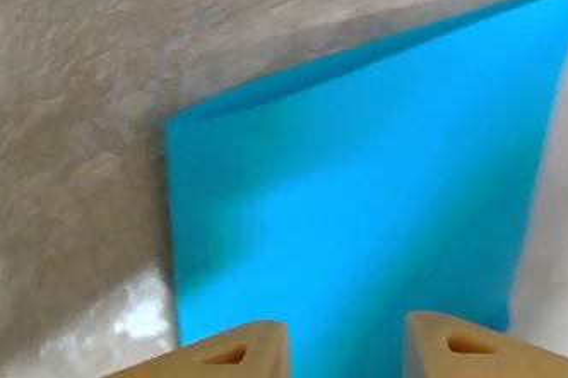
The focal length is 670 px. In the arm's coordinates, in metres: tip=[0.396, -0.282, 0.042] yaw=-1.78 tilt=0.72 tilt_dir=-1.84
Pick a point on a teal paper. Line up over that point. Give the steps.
Teal paper: pixel (351, 189)
Spot straight below the gripper: (255, 265)
Gap right in the image ≈ 0.019 m
Gap up in the image ≈ 0.006 m
Image right, in the arm's axes = (cos(yaw), sin(yaw)) = (cos(-1.78), sin(-1.78)) = (-0.208, -0.978)
Image up, in the arm's axes = (-sin(yaw), cos(yaw)) = (0.978, -0.208)
Move = gap right × image right + gap up × image up = 0.019 × (-0.208, -0.978) + 0.006 × (0.978, -0.208) = (0.002, -0.020) m
Goal = tip + move = (0.396, -0.282) + (0.002, -0.020) = (0.398, -0.302) m
Length of the move = √(0.002² + (-0.020)²) = 0.02010 m
Lined up already (within 0.02 m)? 0.02010 ≥ 0.02, so no
